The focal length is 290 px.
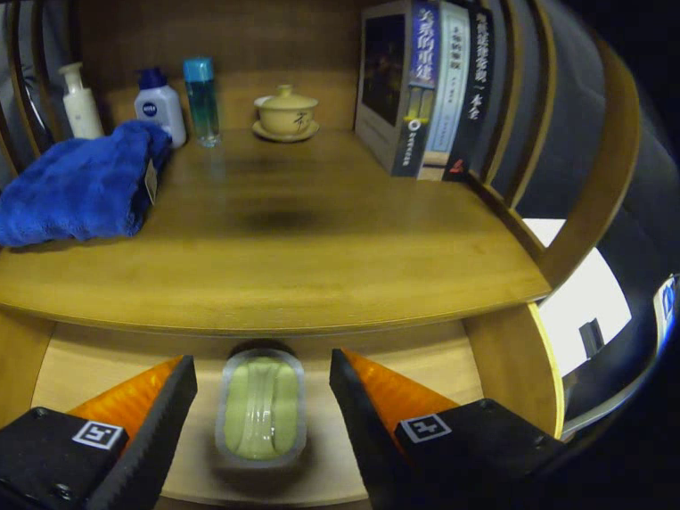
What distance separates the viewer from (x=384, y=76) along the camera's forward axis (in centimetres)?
29.1

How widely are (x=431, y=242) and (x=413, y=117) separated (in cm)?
15.3

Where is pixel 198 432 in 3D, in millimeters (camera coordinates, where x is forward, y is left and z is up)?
(200, 116, -195)

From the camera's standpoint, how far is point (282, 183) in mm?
291

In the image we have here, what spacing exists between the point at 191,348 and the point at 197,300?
0.441 feet

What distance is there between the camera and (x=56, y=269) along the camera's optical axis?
0.517ft

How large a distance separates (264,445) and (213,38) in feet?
1.783

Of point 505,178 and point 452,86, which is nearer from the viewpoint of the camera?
point 452,86

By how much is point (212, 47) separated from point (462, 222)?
413 mm

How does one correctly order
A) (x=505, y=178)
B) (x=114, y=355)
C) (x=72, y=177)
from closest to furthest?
(x=72, y=177) < (x=114, y=355) < (x=505, y=178)

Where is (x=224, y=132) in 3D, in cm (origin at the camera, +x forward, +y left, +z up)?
(38.9, 16.9, 22.0)

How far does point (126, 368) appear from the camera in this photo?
0.736 ft

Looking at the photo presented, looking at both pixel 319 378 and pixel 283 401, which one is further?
pixel 319 378

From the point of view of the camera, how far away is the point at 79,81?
0.639 feet

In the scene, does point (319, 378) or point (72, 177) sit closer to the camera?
point (72, 177)

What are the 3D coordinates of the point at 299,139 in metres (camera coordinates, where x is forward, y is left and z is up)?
(0.358, 0.046, 0.175)

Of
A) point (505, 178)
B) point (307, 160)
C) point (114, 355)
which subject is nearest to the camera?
point (114, 355)

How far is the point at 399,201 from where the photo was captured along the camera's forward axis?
11.57 inches

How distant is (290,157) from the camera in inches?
13.45

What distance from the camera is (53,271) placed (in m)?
0.155

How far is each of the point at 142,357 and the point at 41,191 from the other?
22.3cm

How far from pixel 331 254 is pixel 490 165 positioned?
234 millimetres

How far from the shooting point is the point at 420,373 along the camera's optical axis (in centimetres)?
28.7
